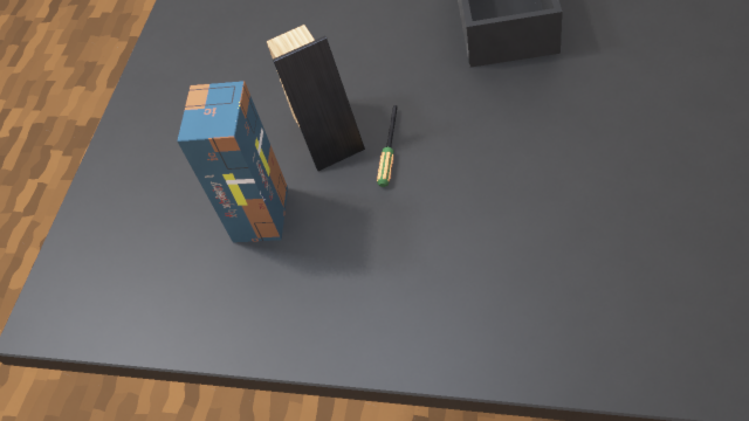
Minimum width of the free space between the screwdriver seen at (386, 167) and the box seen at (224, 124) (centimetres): 10.6
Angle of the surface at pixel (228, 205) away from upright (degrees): 0
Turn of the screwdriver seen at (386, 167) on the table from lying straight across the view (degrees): 82
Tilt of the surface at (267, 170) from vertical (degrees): 0
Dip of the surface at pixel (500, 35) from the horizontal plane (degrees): 90
